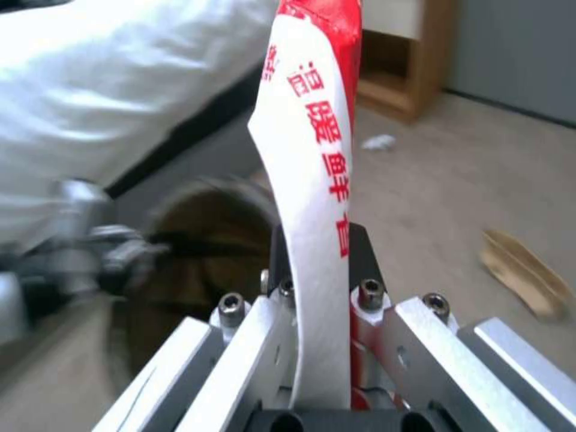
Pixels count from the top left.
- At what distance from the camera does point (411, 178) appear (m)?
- 0.883 meters
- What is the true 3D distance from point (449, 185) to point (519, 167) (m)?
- 0.227 meters
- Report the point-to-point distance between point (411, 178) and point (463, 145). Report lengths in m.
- 0.204 meters
